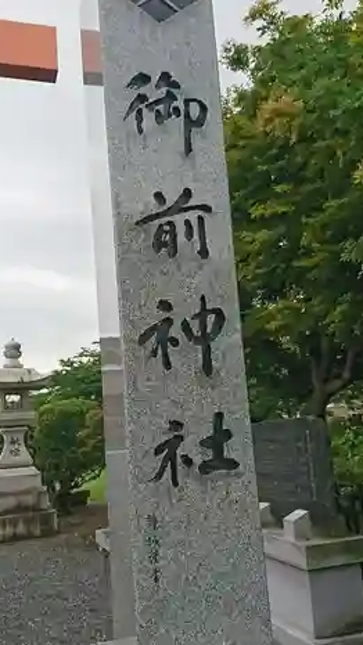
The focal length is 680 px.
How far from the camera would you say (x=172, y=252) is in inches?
97.2

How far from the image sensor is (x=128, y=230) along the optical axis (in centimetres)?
244

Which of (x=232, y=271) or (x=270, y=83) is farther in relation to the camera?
(x=270, y=83)

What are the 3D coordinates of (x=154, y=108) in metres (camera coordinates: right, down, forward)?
(-0.10, -0.80, 2.55)

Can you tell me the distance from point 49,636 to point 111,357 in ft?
12.6

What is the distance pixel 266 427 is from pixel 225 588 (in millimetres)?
3001

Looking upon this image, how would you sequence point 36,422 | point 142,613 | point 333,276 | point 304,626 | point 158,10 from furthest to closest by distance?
point 36,422
point 333,276
point 304,626
point 158,10
point 142,613

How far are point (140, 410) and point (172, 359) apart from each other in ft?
0.72

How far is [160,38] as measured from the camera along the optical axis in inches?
103

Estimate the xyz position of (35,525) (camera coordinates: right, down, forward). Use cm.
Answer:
(-239, 332, 1097)

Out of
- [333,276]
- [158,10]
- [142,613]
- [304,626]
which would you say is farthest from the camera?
[333,276]

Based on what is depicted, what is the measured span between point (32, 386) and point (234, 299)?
32.4 feet

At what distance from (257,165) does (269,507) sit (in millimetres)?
3408

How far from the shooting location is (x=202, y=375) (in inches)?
95.5

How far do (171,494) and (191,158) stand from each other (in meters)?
1.24

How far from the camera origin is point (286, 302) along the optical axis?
6540 millimetres

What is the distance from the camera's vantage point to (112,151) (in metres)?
2.48

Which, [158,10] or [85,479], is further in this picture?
[85,479]

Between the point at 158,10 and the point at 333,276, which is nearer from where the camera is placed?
the point at 158,10

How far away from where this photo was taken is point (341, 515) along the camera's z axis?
5.32m

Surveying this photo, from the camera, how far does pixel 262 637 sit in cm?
229

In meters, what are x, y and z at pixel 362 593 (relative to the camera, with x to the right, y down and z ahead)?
(1.22, 1.83, 4.51)

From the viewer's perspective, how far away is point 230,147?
7072 mm
